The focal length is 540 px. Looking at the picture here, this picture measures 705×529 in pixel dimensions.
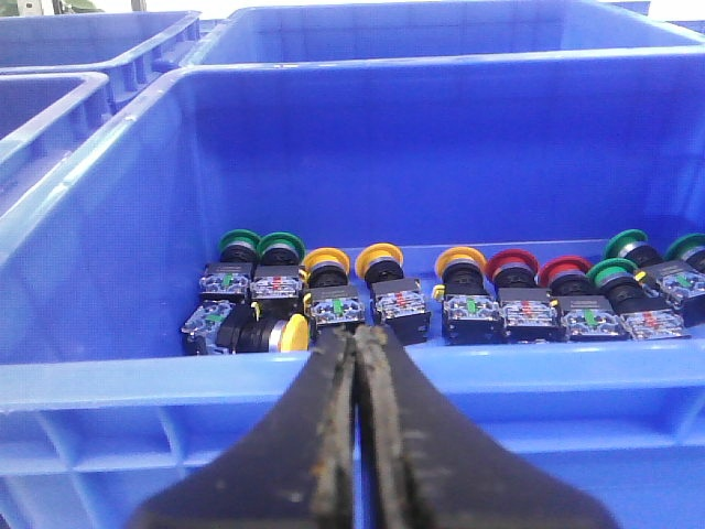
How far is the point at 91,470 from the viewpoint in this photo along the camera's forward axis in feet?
0.489

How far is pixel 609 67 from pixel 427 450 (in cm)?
40.8

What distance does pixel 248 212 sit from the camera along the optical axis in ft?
1.463

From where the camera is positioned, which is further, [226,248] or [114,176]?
[226,248]

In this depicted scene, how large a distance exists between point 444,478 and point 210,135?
0.383 metres

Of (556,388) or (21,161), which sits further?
(21,161)

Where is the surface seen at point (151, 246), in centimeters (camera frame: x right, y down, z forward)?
(-11.6, 0.2, 31.2)

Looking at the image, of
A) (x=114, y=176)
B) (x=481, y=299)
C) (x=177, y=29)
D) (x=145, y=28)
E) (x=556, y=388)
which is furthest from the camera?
(x=145, y=28)

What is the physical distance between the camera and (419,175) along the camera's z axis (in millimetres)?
438

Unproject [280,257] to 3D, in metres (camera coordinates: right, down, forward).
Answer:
(-0.055, 0.011, 0.412)

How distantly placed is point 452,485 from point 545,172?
16.41 inches

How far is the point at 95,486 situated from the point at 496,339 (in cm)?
26.6

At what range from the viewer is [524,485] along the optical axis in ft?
0.198

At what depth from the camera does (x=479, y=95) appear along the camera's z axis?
0.406 metres

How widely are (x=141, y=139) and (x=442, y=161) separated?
0.744 feet

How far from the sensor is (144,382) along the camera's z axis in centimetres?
13.2

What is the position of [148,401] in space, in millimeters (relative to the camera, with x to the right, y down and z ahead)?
(-48, 38, 129)

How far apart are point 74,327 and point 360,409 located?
16.4 cm

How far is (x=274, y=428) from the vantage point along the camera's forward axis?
0.075 metres

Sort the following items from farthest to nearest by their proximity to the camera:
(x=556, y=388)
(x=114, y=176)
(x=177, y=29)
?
(x=177, y=29), (x=114, y=176), (x=556, y=388)

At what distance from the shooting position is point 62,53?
663 millimetres

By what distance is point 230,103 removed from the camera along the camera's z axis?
0.401m

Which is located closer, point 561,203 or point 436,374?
point 436,374
